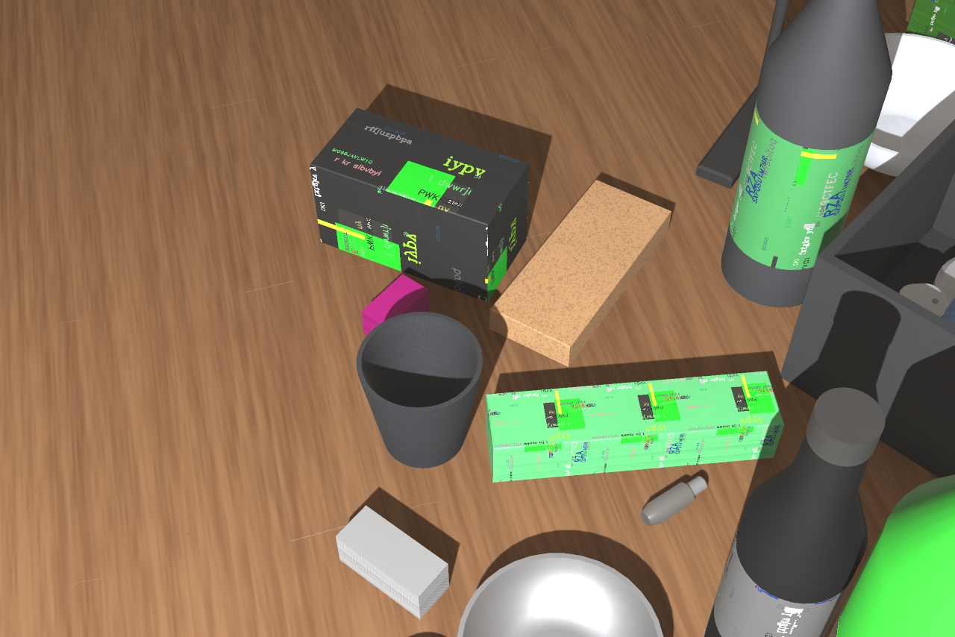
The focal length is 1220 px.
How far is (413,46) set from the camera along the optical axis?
3.468 feet

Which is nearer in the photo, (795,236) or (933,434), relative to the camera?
(933,434)

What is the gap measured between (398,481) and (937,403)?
334mm

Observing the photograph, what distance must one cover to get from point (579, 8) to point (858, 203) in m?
0.319

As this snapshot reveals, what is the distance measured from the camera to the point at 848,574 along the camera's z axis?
58.2 centimetres

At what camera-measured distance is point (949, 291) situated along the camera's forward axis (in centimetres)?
82.4

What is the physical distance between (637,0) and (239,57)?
0.359 m

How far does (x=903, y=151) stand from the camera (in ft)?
3.161

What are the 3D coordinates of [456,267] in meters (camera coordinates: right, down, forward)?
(-0.014, -0.036, 0.855)

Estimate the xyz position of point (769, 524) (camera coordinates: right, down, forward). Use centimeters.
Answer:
(13.8, 9.8, 57.5)

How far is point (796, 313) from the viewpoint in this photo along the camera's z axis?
862mm

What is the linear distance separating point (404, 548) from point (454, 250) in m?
0.226

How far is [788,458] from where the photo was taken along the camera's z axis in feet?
2.570

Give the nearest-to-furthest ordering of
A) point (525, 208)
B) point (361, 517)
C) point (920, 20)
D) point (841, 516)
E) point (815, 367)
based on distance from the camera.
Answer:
point (841, 516) → point (361, 517) → point (815, 367) → point (525, 208) → point (920, 20)

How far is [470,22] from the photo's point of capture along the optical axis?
3.541 ft

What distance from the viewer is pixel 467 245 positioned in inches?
32.77

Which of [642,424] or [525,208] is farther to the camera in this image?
[525,208]
